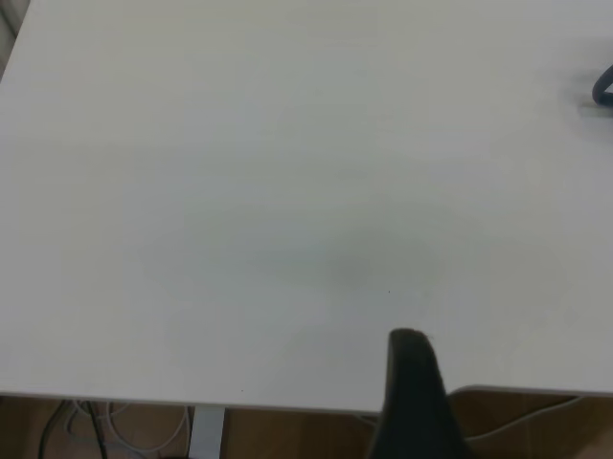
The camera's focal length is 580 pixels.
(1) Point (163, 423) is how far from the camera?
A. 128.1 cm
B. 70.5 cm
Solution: A.
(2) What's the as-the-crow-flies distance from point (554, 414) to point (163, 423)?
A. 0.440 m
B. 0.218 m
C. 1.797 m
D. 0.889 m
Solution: D.
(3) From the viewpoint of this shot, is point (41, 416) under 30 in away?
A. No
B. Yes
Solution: A.
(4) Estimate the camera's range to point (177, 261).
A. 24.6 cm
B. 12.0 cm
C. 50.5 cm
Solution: C.
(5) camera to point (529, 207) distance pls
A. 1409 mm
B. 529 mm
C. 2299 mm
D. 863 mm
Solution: B.
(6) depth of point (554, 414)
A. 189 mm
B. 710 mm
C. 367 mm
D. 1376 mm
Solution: D.
